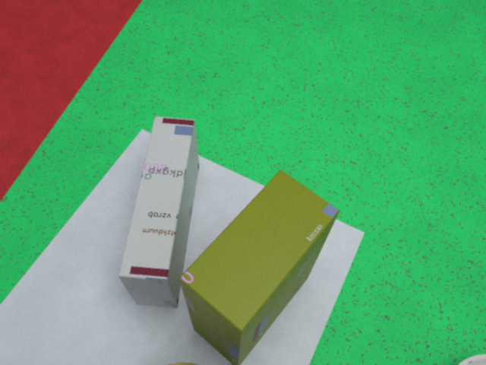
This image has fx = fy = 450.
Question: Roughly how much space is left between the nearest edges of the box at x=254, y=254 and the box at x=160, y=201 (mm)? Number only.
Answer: 24

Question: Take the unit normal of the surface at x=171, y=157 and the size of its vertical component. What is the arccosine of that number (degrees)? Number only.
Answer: 0

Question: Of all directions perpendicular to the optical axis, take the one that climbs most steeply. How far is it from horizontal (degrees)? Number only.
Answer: 30

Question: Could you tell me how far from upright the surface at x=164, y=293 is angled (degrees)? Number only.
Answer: 0

